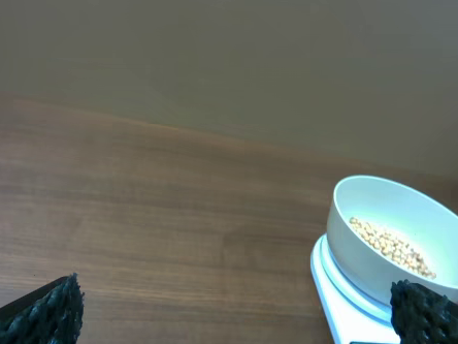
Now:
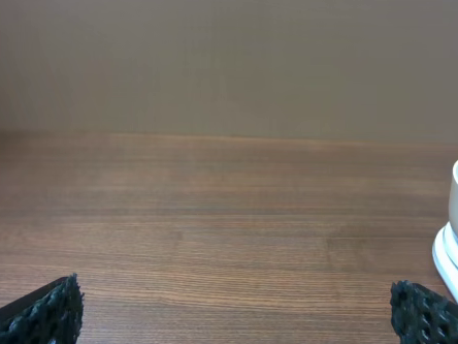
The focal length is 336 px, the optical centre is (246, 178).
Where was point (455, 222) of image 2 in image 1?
[329, 234]
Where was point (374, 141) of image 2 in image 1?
[284, 146]
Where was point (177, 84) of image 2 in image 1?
[96, 59]
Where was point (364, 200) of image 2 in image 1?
[263, 203]
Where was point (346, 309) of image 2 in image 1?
[228, 303]
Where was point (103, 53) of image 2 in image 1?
[11, 7]
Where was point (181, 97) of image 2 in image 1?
[98, 73]
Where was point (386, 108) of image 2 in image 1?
[297, 119]
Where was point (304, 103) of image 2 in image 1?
[224, 102]
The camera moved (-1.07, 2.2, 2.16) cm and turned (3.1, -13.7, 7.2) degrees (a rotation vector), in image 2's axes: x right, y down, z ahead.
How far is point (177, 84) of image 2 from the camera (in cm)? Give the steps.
Same point in image 1: (96, 59)
Lens distortion: small
With the camera's turn undone = (96, 59) rotated by (-3.1, 13.7, -7.2) degrees = (175, 100)
Parallax in y = 100 - 84 = 16 px
Pixels from centre = 100 - 178 = -78 px
Depth = (focal length * move down - pixels from centre * move ahead) / parallax = (336 * 2.2 - (-78) * 2.16) / 16 = (739.2 - (-168.48)) / 16 = 907.68 / 16 = 56.7 cm
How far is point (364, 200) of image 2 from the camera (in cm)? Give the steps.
Same point in image 1: (263, 203)
Lens distortion: small
With the camera's turn undone = (263, 203) rotated by (-3.1, 13.7, -7.2) degrees = (351, 215)
Parallax in y = 215 - 200 = 15 px
Pixels from centre = 215 - 178 = 37 px
Depth = (focal length * move down - pixels from centre * move ahead) / parallax = (336 * 2.2 - 37 * 2.16) / 15 = (739.2 - 79.92) / 15 = 659.28 / 15 = 44.0 cm
